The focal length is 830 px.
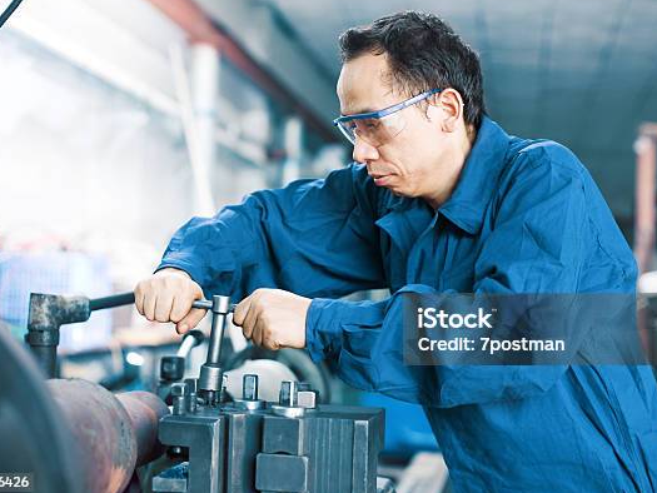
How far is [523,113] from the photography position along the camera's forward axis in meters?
7.95

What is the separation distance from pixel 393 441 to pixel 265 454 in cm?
245

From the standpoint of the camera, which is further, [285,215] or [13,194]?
[13,194]

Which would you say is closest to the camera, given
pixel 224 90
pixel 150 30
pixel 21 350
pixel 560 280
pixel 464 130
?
pixel 21 350

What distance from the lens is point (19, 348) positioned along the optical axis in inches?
20.4

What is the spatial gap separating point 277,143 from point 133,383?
3.77m

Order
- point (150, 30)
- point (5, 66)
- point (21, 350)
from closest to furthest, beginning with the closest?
point (21, 350)
point (5, 66)
point (150, 30)

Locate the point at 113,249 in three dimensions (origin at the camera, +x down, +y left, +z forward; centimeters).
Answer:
(1, 94, 366)

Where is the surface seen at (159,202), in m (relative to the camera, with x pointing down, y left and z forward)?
(-0.24, 0.91, 4.51)

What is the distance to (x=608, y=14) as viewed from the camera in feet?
16.5

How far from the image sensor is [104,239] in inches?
145

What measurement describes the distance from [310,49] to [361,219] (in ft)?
16.1

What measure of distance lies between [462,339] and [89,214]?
3081 mm

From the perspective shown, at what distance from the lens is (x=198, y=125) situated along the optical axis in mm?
4507

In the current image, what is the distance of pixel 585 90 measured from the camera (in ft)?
23.0

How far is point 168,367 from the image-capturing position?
1.30m

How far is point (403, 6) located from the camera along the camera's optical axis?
5.03 meters

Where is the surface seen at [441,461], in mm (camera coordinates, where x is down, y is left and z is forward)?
(689, -362, 2674)

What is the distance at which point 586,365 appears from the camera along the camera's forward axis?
3.66ft

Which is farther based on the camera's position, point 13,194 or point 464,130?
point 13,194

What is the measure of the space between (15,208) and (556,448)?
2572 mm

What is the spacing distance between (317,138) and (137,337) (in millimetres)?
4271

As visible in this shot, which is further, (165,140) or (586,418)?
(165,140)
